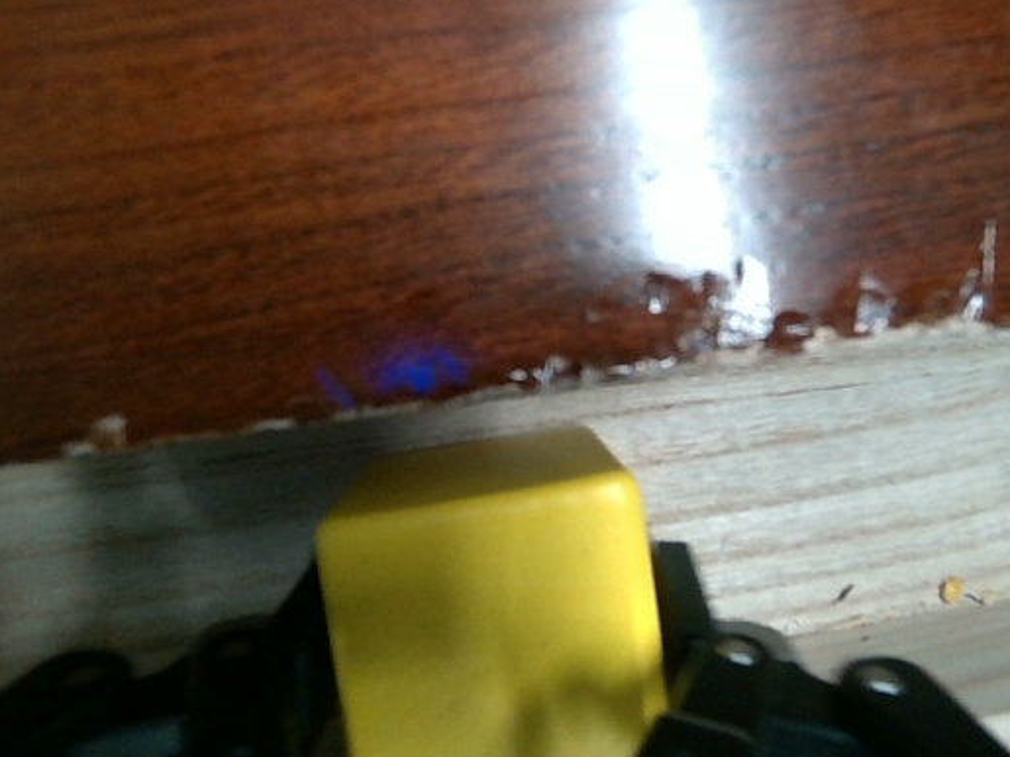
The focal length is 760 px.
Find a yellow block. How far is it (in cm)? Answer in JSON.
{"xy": [485, 565], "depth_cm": 11.4}
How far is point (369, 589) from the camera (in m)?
0.113
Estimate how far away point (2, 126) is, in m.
0.073
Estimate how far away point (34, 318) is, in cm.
7.3
